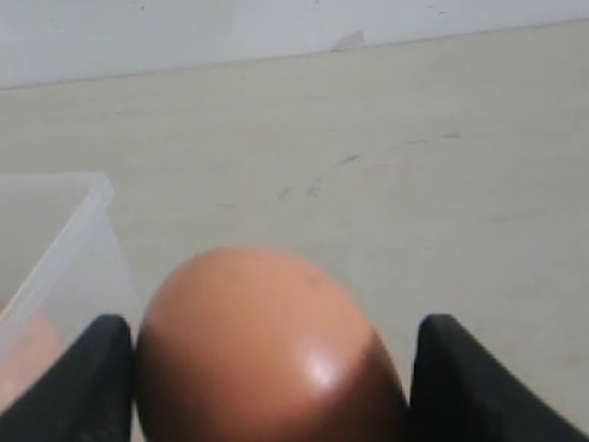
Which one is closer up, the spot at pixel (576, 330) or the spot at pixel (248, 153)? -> The spot at pixel (576, 330) is the nearer one.
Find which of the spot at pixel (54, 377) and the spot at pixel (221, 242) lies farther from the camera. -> The spot at pixel (221, 242), I'd say.
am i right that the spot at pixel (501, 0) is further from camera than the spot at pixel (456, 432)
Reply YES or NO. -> YES
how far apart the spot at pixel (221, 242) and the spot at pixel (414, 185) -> approx 9.1 cm
